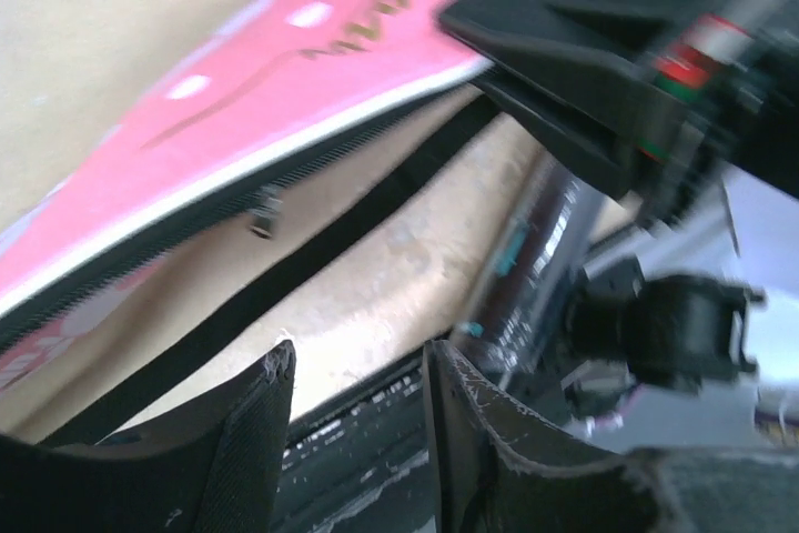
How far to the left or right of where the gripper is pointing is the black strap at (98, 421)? 16.3 cm to the left
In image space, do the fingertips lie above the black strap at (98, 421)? yes
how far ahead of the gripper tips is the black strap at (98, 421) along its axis 3.8 cm
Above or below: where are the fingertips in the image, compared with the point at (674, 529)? above
